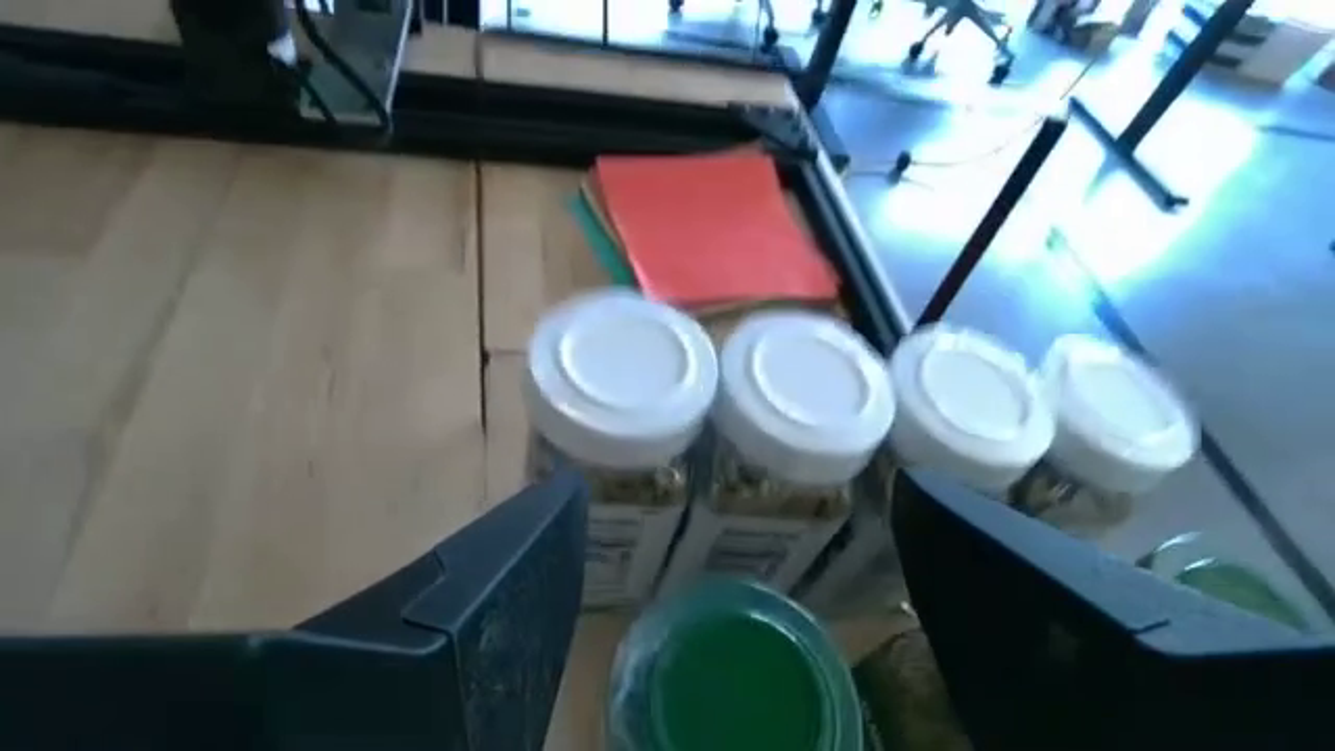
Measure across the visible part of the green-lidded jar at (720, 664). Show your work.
Real span ≈ 4.2 cm
Edge pixels: (614, 664), (843, 664)
Apparent span = 843 - 614 = 229 px
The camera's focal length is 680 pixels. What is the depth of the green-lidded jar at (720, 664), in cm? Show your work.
Distance = focal length * real span / apparent span = 680 * 4.2 / 229 = 12.5 cm
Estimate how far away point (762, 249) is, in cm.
42.0
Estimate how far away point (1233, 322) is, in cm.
197.5
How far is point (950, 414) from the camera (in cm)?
16.7
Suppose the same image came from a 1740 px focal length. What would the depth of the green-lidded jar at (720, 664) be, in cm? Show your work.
Distance = focal length * real span / apparent span = 1740 * 4.2 / 229 = 31.9 cm
